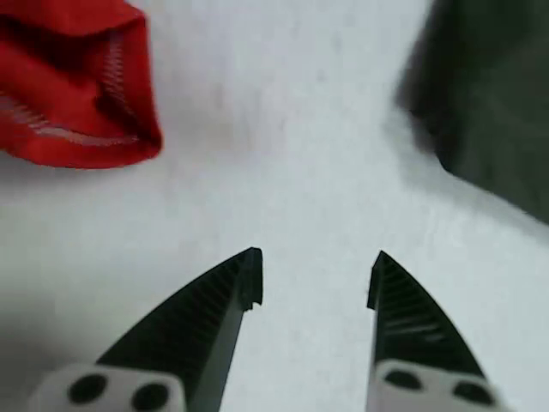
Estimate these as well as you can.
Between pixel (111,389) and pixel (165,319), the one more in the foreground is pixel (111,389).
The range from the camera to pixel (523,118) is 185 millimetres.
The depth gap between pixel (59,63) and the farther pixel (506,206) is 59 millimetres.
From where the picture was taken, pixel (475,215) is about 212 millimetres away.
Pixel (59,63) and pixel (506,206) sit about 228 millimetres from each other.
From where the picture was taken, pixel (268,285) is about 197 millimetres away.
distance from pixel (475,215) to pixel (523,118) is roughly 55 millimetres
